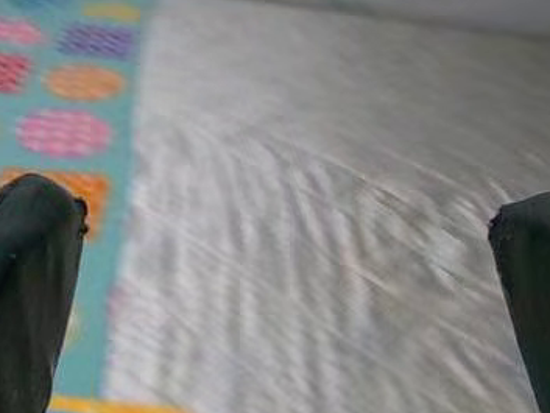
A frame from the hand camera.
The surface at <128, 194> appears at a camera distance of 74.4 cm.
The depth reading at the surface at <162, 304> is 60.4 cm.
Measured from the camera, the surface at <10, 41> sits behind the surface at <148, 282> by 39.5 cm.
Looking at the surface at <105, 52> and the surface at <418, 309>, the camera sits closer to the surface at <418, 309>.
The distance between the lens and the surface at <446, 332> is 64.7 cm.
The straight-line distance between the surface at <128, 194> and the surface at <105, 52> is 41.8 cm.
